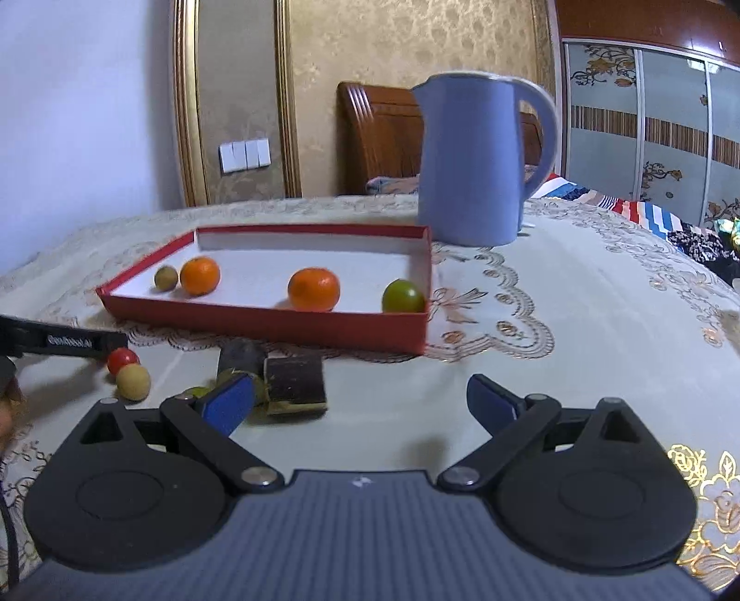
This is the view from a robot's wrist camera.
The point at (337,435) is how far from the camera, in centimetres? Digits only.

17.4

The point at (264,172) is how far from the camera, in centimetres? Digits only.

108.3

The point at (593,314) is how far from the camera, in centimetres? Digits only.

26.3

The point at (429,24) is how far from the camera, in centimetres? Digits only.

132.4

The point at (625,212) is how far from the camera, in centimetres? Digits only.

145.9

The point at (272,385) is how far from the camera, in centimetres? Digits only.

17.5

